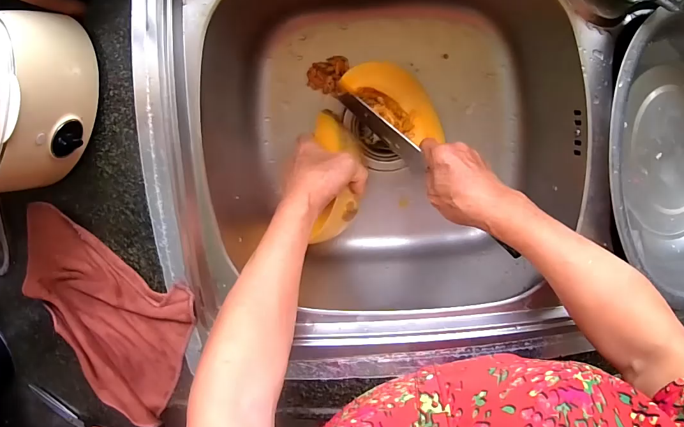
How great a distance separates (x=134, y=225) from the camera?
1.109ft

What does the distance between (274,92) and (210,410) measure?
37.3cm

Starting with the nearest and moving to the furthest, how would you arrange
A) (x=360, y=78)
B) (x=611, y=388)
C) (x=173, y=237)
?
1. (x=611, y=388)
2. (x=173, y=237)
3. (x=360, y=78)

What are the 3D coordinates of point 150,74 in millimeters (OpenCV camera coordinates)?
(-170, -126, 305)

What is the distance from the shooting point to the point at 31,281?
34.5cm

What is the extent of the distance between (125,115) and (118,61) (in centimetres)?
5.5

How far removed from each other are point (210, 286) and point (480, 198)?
0.860ft

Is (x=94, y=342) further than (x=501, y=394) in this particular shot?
Yes

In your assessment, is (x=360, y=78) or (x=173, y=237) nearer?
(x=173, y=237)

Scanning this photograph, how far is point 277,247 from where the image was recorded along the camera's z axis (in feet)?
1.067

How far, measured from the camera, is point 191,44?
31.4 cm

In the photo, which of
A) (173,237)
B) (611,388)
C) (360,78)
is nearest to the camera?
(611,388)

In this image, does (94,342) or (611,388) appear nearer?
(611,388)

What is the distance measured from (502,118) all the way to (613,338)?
1.005ft

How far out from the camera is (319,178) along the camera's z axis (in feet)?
1.202

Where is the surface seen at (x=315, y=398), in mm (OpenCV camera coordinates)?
(-26, 188, 367)

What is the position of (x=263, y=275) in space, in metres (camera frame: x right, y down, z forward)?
(-0.063, 0.049, 0.306)

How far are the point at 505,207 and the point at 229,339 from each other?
24.4 centimetres

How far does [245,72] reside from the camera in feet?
1.450

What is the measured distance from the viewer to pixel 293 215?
0.345 metres

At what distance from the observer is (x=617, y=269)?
0.252 metres

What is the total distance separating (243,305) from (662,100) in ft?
1.630

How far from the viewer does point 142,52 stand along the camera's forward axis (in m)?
0.300
